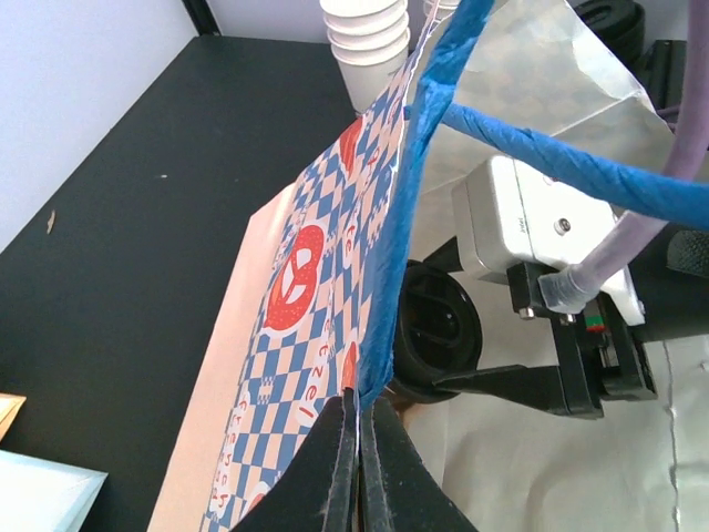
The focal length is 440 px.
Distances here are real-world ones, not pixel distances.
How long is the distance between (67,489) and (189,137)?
453 millimetres

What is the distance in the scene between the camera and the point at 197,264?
49.8 cm

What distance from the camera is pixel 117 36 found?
2.172 ft

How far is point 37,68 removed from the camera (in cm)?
57.4

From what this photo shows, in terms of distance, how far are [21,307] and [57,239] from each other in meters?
0.098

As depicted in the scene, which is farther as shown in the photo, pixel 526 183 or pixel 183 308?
pixel 183 308

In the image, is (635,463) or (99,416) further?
(99,416)

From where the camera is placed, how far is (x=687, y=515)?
289mm

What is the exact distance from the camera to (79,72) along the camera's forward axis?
2.047 feet

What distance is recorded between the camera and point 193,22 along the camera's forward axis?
78.3 centimetres

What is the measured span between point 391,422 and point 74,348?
0.505 meters

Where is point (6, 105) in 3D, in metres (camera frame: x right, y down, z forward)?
(-0.449, -0.210, 0.552)

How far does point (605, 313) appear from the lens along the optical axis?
178 mm

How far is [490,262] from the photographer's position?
0.497 ft

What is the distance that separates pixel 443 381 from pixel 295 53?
0.621m

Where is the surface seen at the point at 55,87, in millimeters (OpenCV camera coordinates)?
(-419, -255, 599)

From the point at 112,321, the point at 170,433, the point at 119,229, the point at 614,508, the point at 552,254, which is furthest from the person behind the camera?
the point at 119,229
